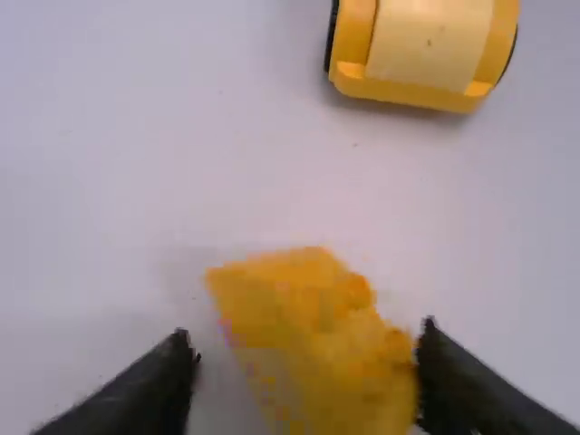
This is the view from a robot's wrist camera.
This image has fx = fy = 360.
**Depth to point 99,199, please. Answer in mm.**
approx. 122 mm

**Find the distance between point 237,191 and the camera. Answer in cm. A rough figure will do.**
approx. 12 cm

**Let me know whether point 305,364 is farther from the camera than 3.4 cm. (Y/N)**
Y

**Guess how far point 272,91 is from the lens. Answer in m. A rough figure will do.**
approx. 0.14 m

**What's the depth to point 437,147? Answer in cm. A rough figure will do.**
approx. 13 cm

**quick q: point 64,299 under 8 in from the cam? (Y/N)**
Y

